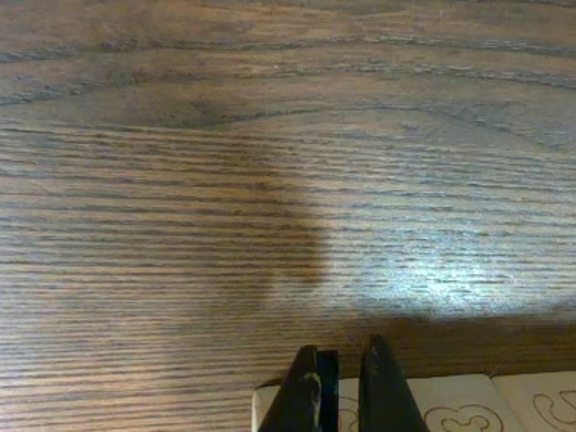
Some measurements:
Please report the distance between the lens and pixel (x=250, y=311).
0.108 m.
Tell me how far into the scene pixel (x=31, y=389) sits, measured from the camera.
0.110 m.
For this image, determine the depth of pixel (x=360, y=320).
0.113 m.
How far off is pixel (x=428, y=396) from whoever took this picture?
0.116 m.
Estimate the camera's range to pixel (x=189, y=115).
0.087 m.
